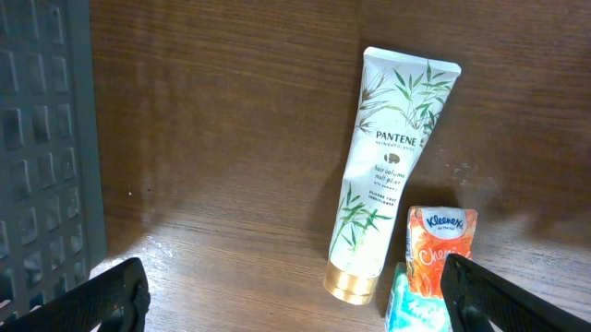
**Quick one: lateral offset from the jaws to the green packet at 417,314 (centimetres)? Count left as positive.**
-11.2

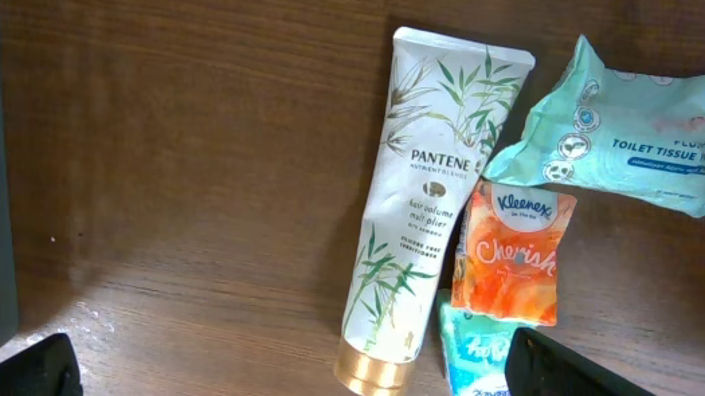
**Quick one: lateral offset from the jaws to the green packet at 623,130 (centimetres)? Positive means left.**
-16.0

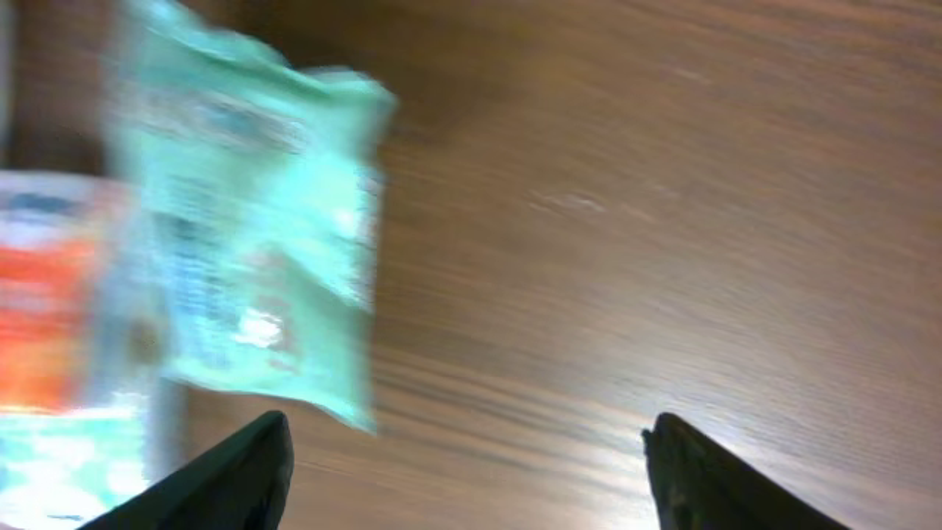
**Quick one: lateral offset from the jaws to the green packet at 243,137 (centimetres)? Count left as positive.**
+6.1

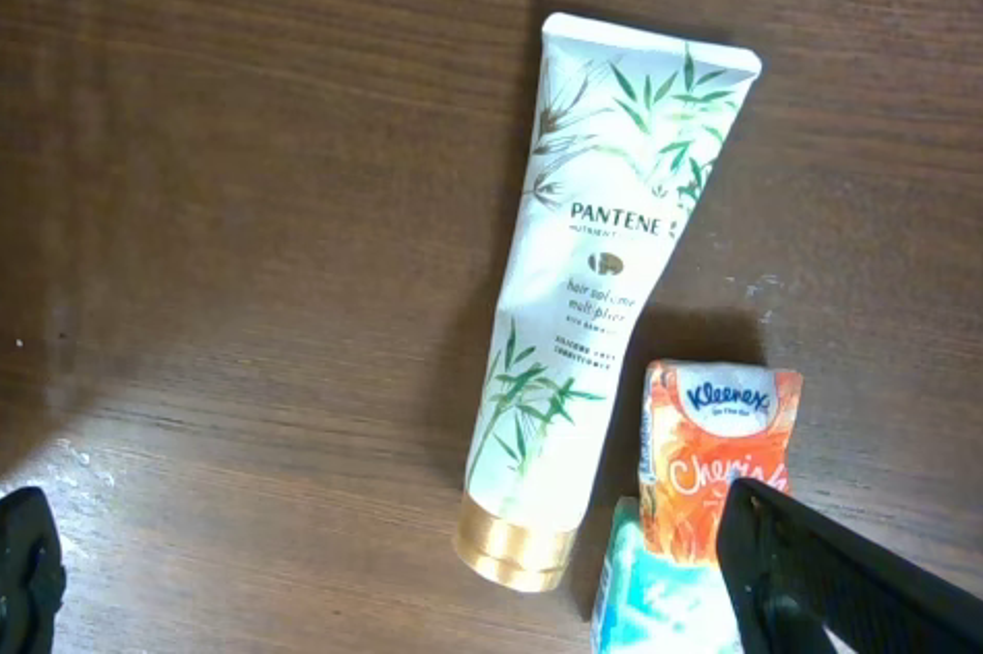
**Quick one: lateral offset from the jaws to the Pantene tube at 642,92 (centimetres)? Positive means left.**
-8.7

